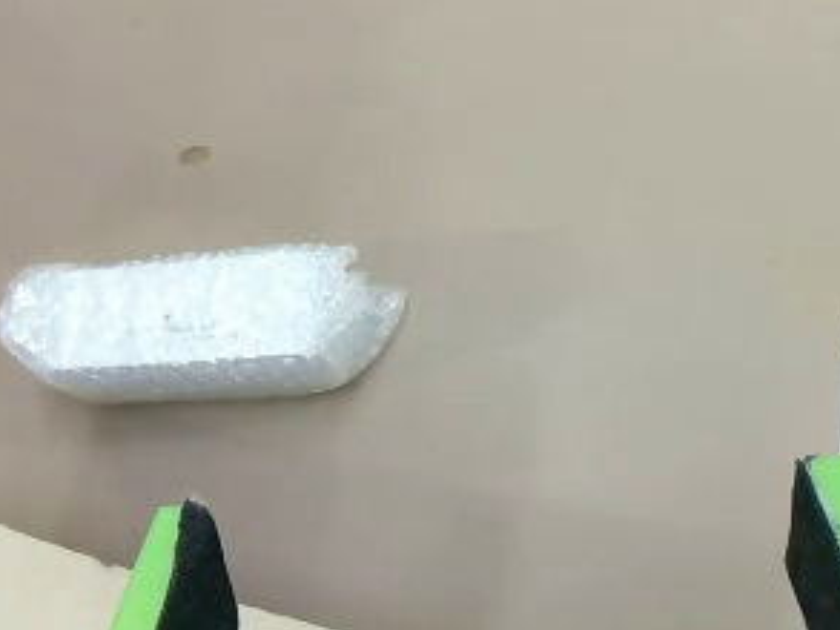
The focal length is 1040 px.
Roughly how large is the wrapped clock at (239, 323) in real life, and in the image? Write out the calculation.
Actual size ≈ 19.2 cm
Edges: (2, 338), (402, 314)
Size in pixels = sqrt((402 - 2)^2 + (338 - 314)^2) = 401 px
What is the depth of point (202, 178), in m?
0.553
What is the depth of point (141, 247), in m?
0.544
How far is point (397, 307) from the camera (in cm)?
50.6
